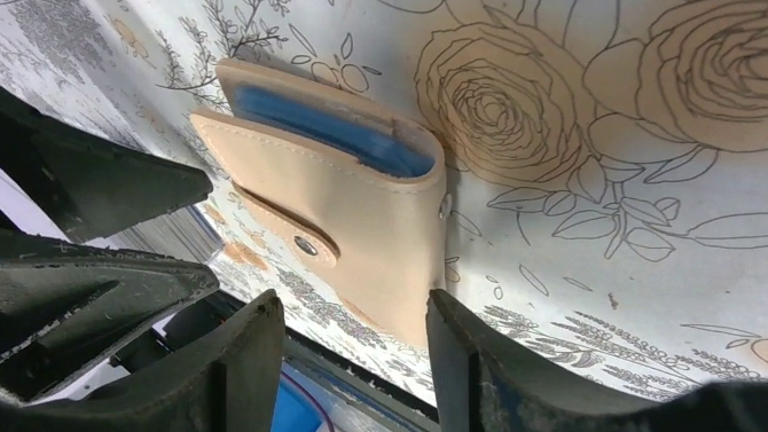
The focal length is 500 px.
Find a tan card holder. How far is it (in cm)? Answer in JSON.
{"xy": [354, 217], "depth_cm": 13.7}
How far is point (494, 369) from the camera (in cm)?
8.5
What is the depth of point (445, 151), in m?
0.12
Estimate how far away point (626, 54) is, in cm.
7.5
